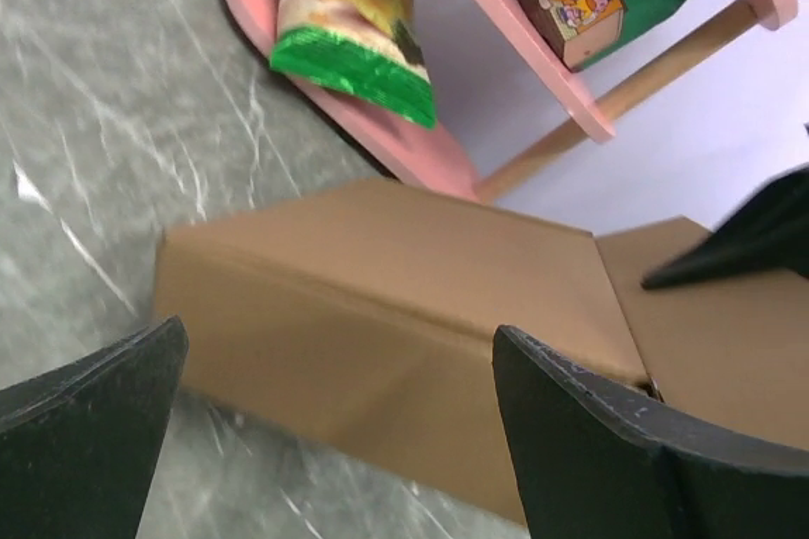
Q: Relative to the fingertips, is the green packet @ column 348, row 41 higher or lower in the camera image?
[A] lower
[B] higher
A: B
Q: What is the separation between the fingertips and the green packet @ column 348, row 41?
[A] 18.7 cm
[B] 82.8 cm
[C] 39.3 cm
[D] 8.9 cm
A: C
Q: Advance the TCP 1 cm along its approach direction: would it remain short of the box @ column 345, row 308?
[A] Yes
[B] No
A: A
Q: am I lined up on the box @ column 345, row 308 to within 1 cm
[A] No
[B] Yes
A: A
